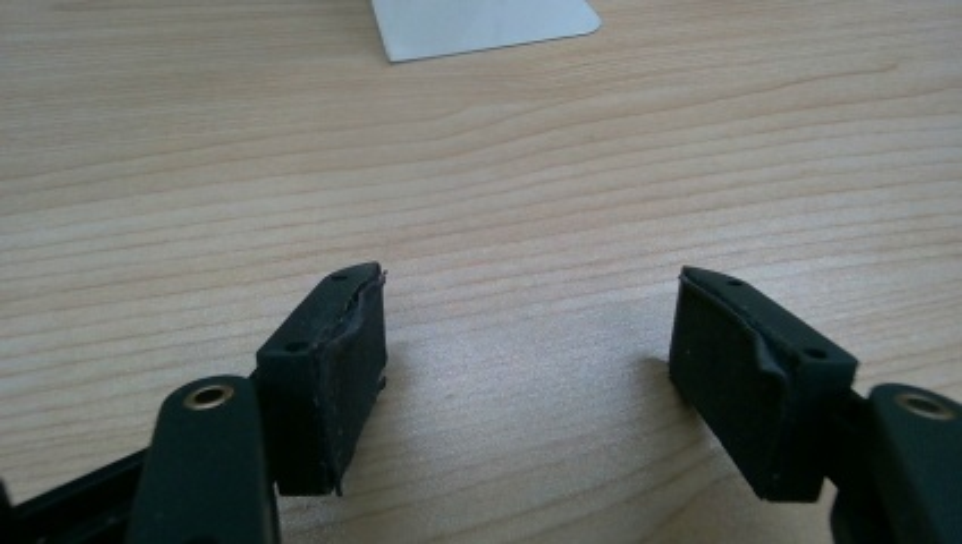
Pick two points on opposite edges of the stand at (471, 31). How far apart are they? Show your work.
Real size: about 7.9 cm
Edges: (380, 31), (591, 31)
Size in the image = 591 - 380 = 211 px
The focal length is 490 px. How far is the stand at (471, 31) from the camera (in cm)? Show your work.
Distance from the camera = focal length * real size / size in the image = 490 * 7.9 / 211 = 18.3 cm
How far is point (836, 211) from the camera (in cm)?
13.3
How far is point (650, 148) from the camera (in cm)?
14.8
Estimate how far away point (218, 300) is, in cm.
11.6
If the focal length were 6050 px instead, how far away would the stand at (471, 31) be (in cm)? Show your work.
Distance from the camera = focal length * real size / size in the image = 6050 * 7.9 / 211 = 226.5 cm
